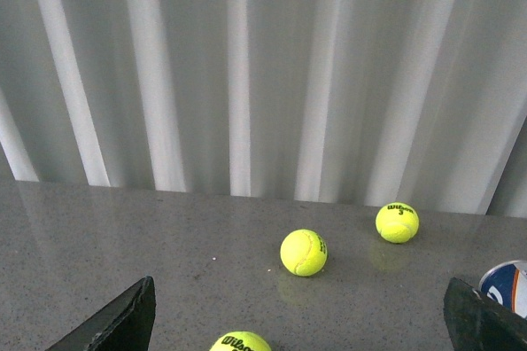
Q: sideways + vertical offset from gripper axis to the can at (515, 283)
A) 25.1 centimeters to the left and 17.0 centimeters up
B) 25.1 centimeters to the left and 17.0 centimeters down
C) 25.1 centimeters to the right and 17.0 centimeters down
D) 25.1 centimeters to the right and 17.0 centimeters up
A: C)
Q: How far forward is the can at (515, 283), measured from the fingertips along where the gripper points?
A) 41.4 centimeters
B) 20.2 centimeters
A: B)
